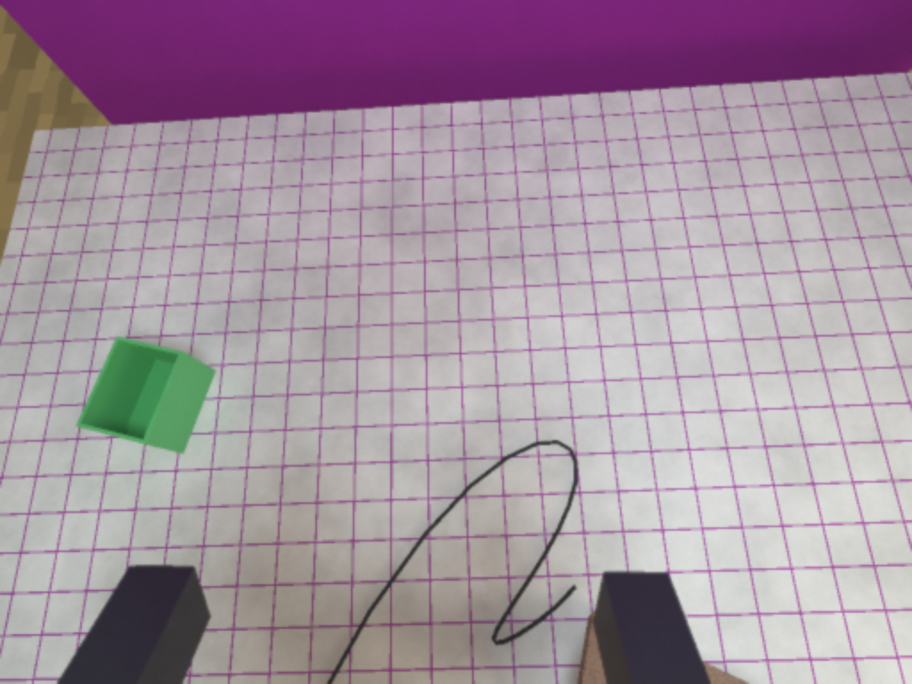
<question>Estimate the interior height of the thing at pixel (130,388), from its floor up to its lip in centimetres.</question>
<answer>4.8 centimetres</answer>
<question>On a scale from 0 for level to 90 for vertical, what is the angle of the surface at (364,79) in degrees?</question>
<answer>90 deg</answer>
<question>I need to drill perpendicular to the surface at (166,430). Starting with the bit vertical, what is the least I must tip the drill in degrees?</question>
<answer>90 deg</answer>
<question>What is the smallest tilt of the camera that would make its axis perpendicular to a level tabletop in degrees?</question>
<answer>19 deg</answer>
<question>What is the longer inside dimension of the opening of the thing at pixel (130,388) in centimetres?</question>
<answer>6.4 centimetres</answer>
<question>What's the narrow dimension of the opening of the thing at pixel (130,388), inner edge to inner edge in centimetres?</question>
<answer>4.9 centimetres</answer>
